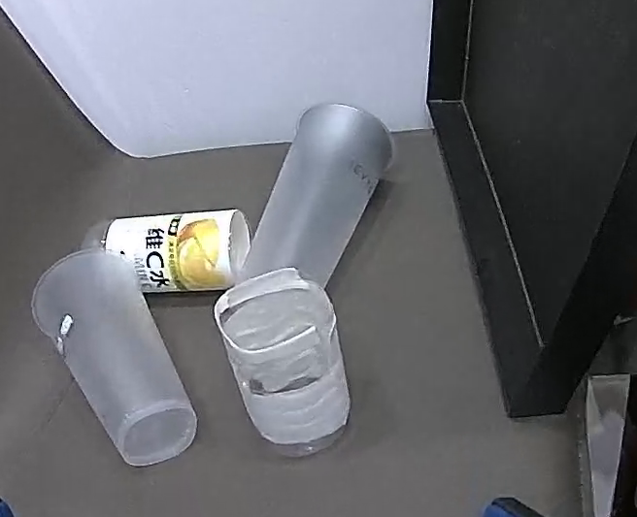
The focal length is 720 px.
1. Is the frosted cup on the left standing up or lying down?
Lying on its side
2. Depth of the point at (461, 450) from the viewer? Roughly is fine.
17 in
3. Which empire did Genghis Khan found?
Genghis Khan founded the Mongol Empire.
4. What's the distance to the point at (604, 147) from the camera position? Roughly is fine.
15 in
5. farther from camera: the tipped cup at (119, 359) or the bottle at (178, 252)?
The bottle
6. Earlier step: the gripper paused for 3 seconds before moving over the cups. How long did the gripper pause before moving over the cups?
3 seconds
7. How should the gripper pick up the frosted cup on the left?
Grip it gently around its sides so that the thin plastic doesn't get crushed.
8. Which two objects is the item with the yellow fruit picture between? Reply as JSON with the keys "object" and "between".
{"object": "item with the yellow fruit picture", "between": ["left frosted cup", "right frosted cup"]}
